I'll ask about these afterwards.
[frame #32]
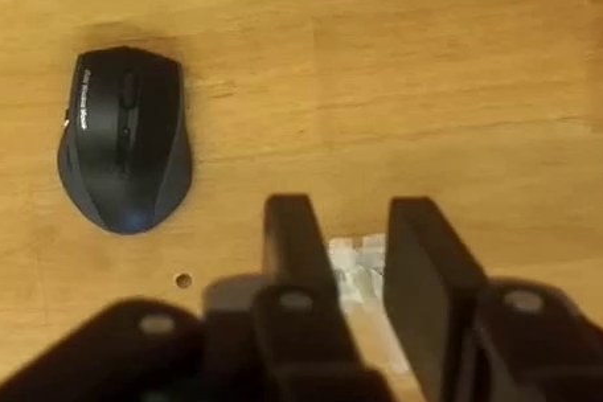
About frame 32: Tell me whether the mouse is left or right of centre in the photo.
Left.
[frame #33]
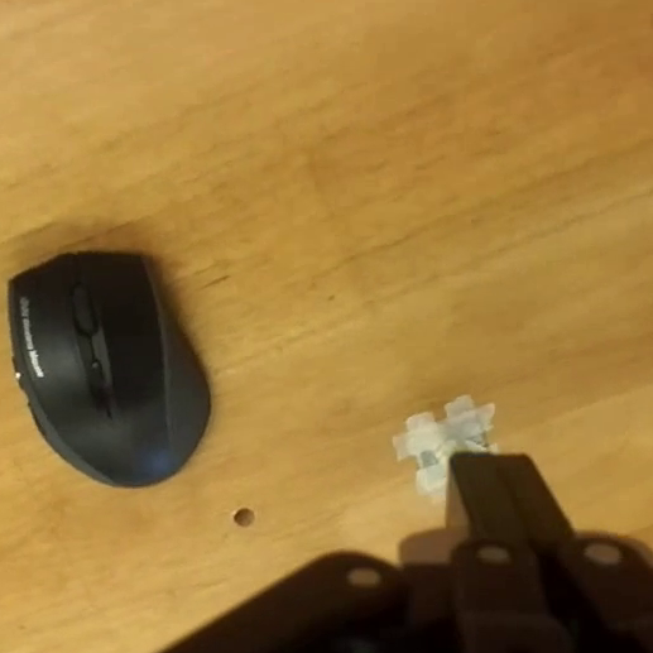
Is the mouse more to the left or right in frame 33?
Left.
